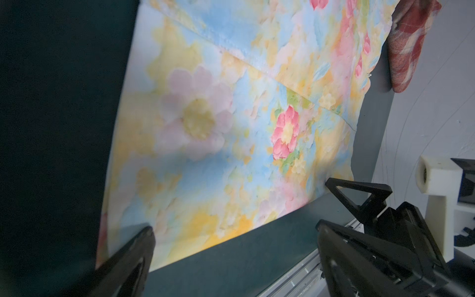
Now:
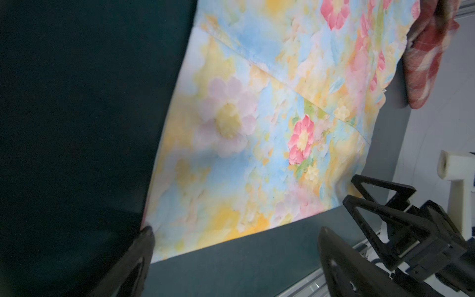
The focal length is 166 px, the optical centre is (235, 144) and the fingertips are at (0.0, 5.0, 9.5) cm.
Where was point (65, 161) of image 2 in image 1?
out of view
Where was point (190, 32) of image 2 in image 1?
[136, 12]
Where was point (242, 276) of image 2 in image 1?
[226, 279]
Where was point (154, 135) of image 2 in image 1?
[100, 144]
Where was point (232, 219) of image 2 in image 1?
[209, 225]
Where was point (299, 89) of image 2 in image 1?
[281, 78]
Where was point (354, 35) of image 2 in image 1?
[339, 15]
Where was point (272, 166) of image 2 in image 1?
[254, 163]
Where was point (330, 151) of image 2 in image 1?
[315, 141]
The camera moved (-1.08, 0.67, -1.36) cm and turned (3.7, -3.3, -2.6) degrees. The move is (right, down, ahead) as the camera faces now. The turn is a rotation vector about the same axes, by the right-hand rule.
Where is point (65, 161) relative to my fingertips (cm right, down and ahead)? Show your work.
In image 1: out of view, so can't triangulate
Depth ≈ 6.9 cm
Right of the camera = (x − centre x) × depth ÷ focal length = (65 − 235) × 6.9 ÷ 166 = -7.1 cm
Down from the camera = (y − centre y) × depth ÷ focal length = (161 − 144) × 6.9 ÷ 166 = 0.7 cm
From the fingertips = (right, down, depth) − fingertips = (-7.1, 0.7, 6.9) − (0.0, 5.0, 9.5) = (-7.1, -4.3, -2.6) cm
Would closing now pinch that exact spot? no
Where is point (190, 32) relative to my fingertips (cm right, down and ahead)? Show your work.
In image 1: (136, 12)
Lens distortion: small
Corrected for the turn = (136, 12) rotated by (-3.7, 3.3, 2.6) degrees = (158, 28)
Disparity in x = 158 − 190 = -32 px
Pixels from centre = 158 − 235 = -77 px
Depth = (focal length × move right − pixels from centre × move ahead) ÷ disparity = (166 × (-1.08) − (-77) × (-1.36)) ÷ (-32) = (-179.28 − 104.72) ÷ (-32) = -284 ÷ (-32) = 8.9 cm
Right of the camera ≈ -2.4 cm
Down from the camera ≈ -5.6 cm
From the fingertips = (right, down, depth) − fingertips = (-2.4, -5.6, 8.9) − (0.0, 5.0, 9.5) = (-2.4, -10.6, -0.6) cm
Would closing now pinch that exact spot? no
